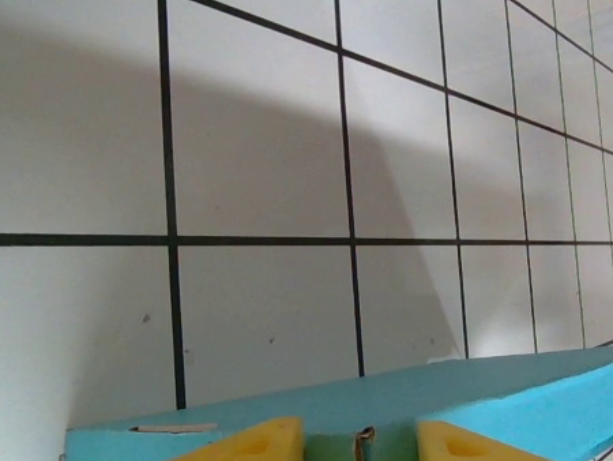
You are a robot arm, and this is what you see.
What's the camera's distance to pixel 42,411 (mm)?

171mm

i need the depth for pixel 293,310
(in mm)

243mm

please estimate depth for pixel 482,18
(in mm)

396mm

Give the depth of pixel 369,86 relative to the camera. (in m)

0.297m

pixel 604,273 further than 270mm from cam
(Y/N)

Y

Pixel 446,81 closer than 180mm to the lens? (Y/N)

N

